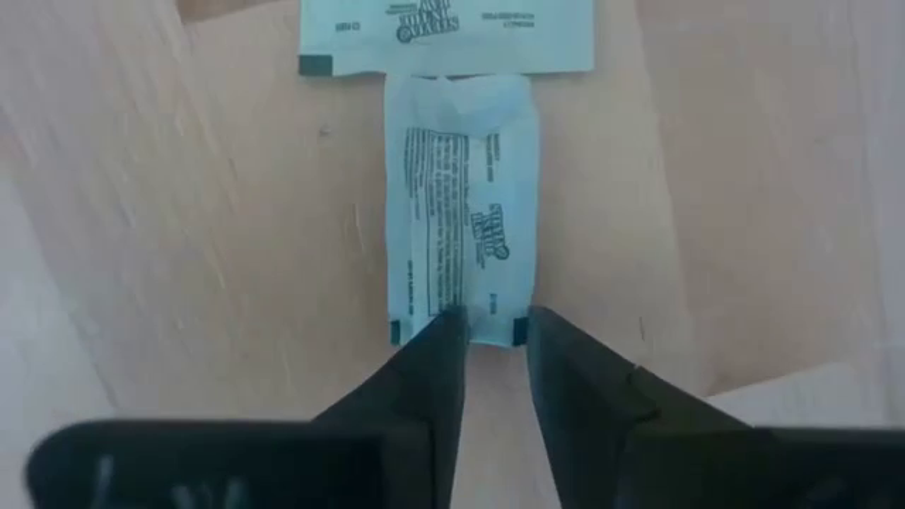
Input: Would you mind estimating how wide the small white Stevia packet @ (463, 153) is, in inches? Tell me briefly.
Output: For the small white Stevia packet @ (463, 153), the width is 1.2 inches.
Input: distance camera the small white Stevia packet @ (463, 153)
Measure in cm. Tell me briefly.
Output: Looking through the camera, the small white Stevia packet @ (463, 153) is about 9.4 centimeters away.
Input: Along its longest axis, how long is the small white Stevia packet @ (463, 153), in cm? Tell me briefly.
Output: At full length, the small white Stevia packet @ (463, 153) measures close to 4.7 centimeters.
